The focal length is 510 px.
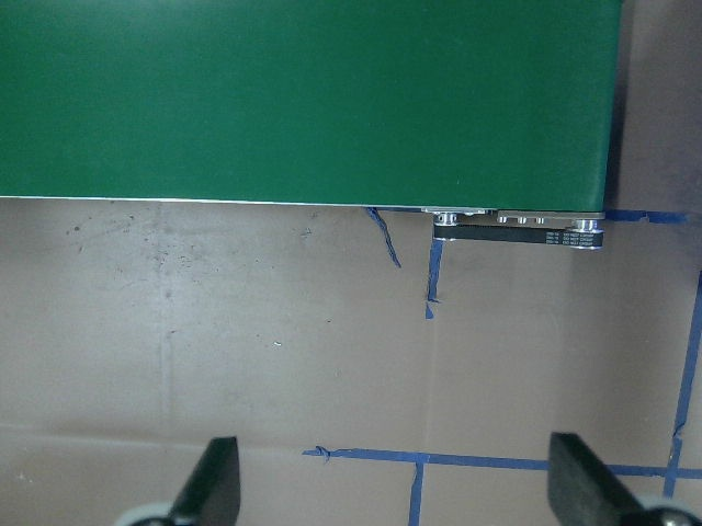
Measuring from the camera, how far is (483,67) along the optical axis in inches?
14.39

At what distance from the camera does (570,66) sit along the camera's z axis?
36.3cm

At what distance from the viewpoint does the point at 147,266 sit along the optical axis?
472 millimetres

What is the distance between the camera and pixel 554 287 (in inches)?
17.99

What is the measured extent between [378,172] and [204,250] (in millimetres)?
187

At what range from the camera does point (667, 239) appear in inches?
17.54

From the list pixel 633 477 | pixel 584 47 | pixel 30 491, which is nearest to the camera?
pixel 584 47

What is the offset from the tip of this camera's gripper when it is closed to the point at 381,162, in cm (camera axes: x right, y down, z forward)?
(0.9, -13.2, 21.8)

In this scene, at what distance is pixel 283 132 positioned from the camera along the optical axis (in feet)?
1.241

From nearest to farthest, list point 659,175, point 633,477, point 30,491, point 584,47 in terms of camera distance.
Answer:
1. point 584,47
2. point 659,175
3. point 633,477
4. point 30,491

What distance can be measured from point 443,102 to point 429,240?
0.423 ft

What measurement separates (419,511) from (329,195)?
1.066 ft

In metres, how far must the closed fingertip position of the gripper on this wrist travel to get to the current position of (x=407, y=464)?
0.359

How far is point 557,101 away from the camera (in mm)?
367

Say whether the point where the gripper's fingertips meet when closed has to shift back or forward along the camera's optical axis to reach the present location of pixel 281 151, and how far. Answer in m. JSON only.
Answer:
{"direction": "forward", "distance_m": 0.220}

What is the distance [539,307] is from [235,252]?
28.0 cm

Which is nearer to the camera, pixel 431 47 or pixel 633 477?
pixel 431 47

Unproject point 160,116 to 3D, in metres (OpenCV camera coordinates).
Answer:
(-0.144, -0.109, 0.380)

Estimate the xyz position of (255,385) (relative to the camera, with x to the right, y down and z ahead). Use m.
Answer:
(-0.093, 0.116, 0.485)

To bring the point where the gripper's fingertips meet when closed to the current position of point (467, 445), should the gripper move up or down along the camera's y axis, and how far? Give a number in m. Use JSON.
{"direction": "down", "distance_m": 0.116}

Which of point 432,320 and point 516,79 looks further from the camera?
point 432,320

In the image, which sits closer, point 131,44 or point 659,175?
point 131,44

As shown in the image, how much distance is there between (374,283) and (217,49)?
0.754 feet

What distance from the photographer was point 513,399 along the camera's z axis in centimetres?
47.5

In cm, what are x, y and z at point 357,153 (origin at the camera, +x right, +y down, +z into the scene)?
(0.3, -8.1, 37.8)

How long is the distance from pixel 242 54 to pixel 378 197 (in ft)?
0.472

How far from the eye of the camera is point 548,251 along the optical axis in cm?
45.2
